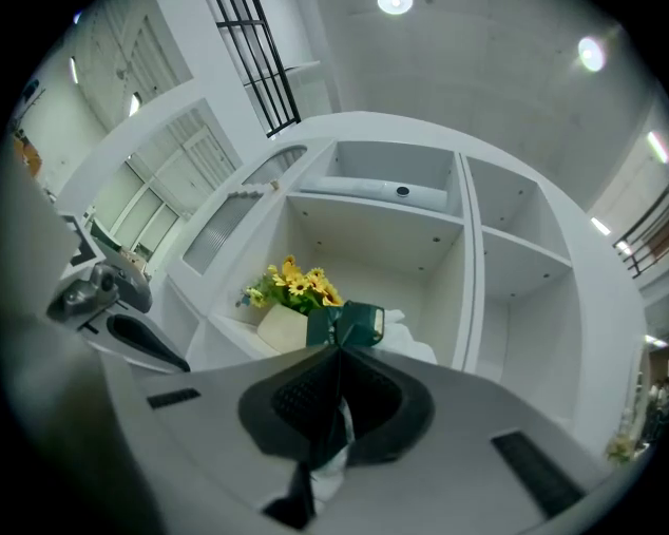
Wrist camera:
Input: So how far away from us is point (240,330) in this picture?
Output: Maybe 25.6 centimeters.
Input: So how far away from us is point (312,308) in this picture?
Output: Maybe 28.4 centimeters.
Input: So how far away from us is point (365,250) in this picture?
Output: Maybe 43.5 centimeters.
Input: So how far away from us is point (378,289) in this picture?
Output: Maybe 45.6 centimeters.
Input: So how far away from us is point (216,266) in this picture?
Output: Maybe 28.4 centimeters.
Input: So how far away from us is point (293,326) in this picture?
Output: Maybe 27.2 centimeters.
